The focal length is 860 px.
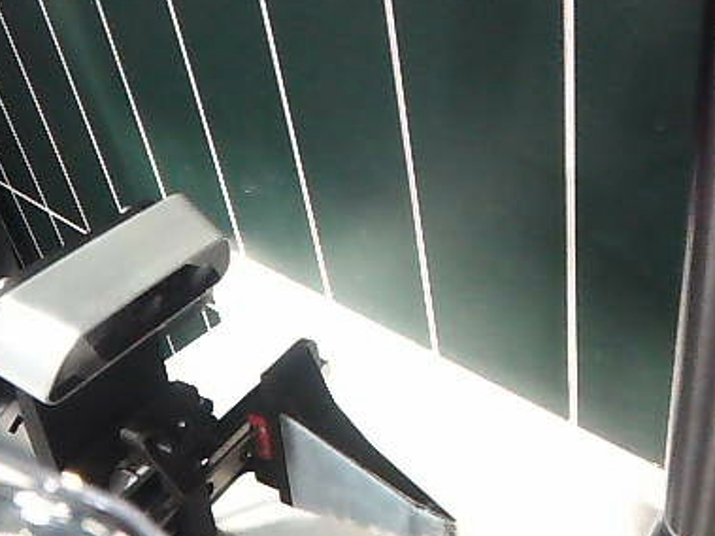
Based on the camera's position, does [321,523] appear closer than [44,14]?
Yes

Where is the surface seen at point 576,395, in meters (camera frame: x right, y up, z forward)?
(0.091, -0.053, 0.359)

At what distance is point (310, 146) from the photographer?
0.410 m

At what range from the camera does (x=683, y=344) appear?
18.6cm

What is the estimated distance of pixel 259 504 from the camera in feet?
1.427

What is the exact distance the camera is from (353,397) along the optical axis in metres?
0.467

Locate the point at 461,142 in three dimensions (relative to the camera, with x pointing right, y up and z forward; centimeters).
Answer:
(3.9, 4.8, 33.3)

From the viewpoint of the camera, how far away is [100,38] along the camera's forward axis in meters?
0.514

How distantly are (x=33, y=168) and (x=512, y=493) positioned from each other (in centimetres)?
51.9

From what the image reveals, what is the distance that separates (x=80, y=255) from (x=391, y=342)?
24.3 cm

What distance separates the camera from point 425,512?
0.846 feet

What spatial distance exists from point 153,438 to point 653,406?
0.187m

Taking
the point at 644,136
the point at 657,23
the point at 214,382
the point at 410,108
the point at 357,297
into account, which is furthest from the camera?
the point at 214,382

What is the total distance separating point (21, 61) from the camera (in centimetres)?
62.6

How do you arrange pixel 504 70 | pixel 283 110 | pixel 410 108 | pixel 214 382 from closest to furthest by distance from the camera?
1. pixel 504 70
2. pixel 410 108
3. pixel 283 110
4. pixel 214 382

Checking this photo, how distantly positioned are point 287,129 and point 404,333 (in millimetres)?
116

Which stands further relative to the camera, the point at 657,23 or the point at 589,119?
the point at 589,119

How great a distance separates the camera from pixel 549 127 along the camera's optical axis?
297 mm

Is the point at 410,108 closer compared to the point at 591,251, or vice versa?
the point at 591,251

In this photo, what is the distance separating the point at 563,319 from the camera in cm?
34.1

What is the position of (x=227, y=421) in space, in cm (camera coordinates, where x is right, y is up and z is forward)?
(-4.7, -5.5, 30.5)

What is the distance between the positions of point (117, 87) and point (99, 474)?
0.323m

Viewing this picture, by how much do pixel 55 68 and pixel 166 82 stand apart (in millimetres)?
150
